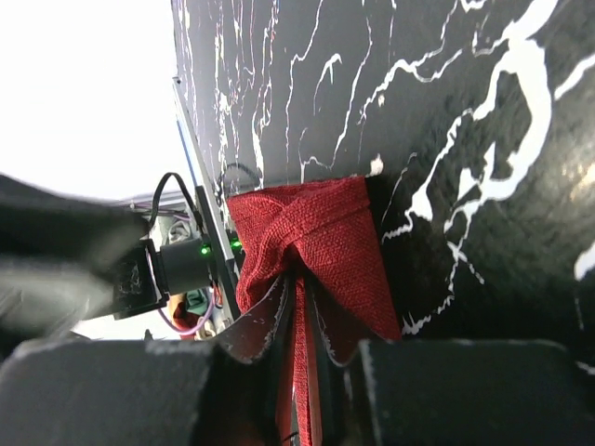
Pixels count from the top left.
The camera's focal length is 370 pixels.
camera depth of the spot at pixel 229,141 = 28.4 centimeters
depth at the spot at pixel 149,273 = 40.2 centimeters
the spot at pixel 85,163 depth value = 65.8 centimeters
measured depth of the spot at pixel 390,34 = 8.9 centimeters
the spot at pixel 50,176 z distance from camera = 65.9 centimeters
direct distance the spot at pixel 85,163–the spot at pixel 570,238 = 75.0 centimeters
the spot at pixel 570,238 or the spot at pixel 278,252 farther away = the spot at pixel 278,252
